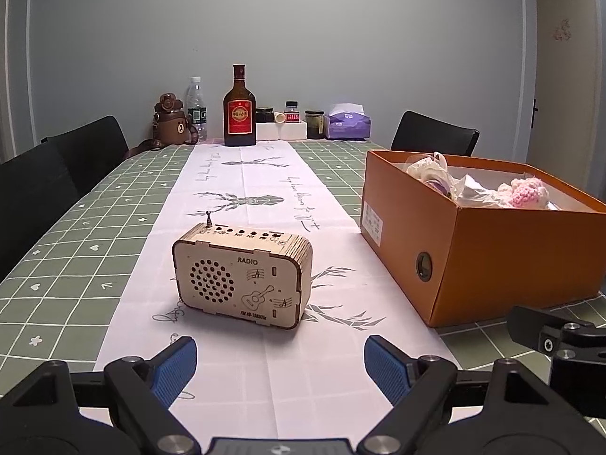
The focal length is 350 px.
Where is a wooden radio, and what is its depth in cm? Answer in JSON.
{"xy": [241, 280], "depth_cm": 28.8}
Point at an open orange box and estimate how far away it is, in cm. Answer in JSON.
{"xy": [496, 254], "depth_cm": 26.7}
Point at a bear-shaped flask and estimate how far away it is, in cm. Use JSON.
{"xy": [168, 119], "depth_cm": 103.0}
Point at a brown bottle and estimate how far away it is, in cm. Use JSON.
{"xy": [239, 107], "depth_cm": 97.9}
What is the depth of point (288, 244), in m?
0.281
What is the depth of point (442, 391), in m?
0.078
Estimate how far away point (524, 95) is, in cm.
120.8
